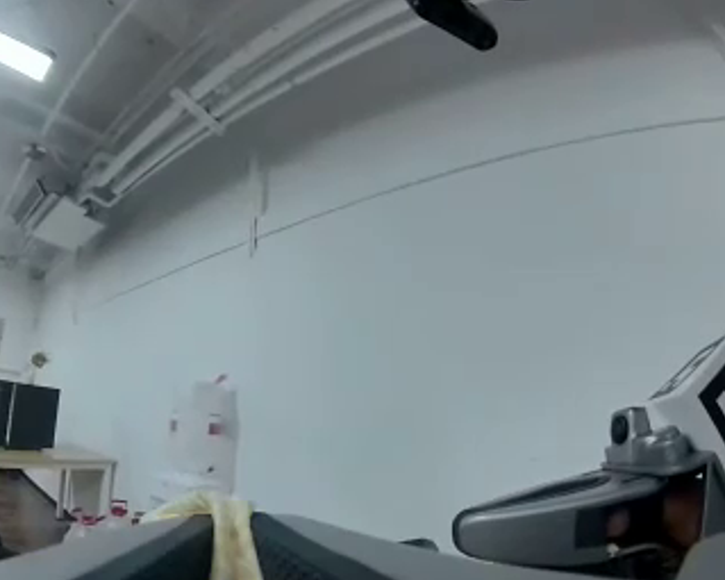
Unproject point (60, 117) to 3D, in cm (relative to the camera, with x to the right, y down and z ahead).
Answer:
(-225.1, -157.0, 197.6)

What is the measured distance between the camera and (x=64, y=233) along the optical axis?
256.4 centimetres

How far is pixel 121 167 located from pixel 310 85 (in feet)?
4.508

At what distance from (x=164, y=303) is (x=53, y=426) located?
1.273m

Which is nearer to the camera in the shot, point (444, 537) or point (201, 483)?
point (444, 537)

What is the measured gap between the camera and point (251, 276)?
71.68 inches

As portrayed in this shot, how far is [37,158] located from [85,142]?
81.1 centimetres

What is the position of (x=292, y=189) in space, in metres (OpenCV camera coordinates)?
(-0.365, -0.564, 1.904)

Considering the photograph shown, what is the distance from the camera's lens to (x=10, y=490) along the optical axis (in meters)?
1.966

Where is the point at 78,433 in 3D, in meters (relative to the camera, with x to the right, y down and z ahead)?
(-2.431, 1.245, 2.130)

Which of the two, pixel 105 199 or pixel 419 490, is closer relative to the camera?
pixel 419 490

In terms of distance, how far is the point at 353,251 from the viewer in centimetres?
160.3

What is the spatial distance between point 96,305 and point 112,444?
1.438 meters

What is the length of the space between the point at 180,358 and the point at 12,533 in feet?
6.999

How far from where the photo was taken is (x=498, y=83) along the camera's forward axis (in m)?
1.588

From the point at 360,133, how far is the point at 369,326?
103.6 cm

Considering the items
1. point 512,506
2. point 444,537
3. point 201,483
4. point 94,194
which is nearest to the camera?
point 512,506

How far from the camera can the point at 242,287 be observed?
182.0 cm

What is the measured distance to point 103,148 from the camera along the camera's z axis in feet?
7.364

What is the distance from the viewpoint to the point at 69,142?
7.246 ft

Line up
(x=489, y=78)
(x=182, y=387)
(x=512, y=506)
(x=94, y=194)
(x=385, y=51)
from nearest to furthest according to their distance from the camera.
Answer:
(x=512, y=506) → (x=182, y=387) → (x=489, y=78) → (x=385, y=51) → (x=94, y=194)

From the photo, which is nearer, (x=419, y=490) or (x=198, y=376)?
(x=419, y=490)

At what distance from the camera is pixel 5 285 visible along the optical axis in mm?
3081
